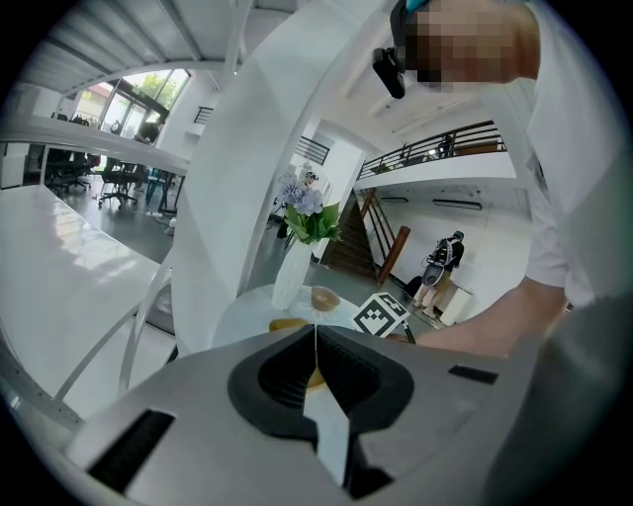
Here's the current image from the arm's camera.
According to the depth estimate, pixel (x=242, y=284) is 0.42 meters from the camera.
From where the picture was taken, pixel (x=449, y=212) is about 2.72 meters away.
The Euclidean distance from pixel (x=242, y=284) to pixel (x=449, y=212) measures 4.16 meters.
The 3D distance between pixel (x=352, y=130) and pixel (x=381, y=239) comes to 4.21 meters.
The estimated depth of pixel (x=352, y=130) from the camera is 4.47 meters.
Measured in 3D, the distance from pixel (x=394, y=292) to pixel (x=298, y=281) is 3.14 meters.
